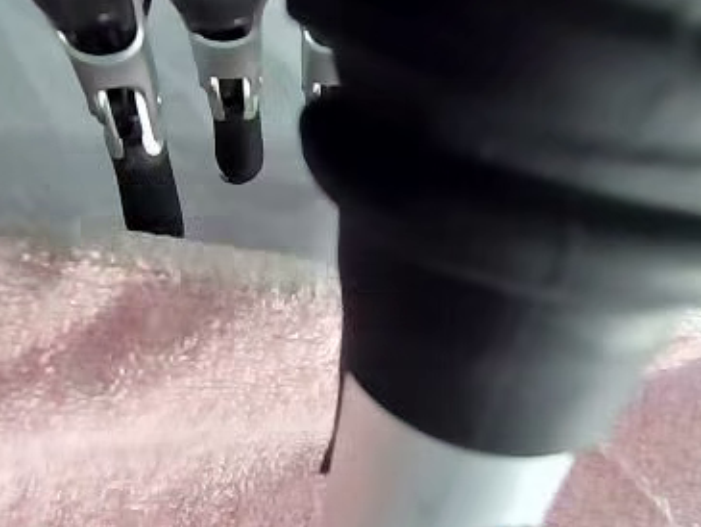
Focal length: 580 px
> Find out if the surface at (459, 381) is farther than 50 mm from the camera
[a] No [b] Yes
b
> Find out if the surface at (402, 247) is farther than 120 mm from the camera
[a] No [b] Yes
a
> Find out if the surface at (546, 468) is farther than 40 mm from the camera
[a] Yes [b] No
a
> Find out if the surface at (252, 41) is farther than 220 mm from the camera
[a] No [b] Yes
a
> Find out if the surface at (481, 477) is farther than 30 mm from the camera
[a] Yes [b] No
a
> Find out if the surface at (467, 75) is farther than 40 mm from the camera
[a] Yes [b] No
a
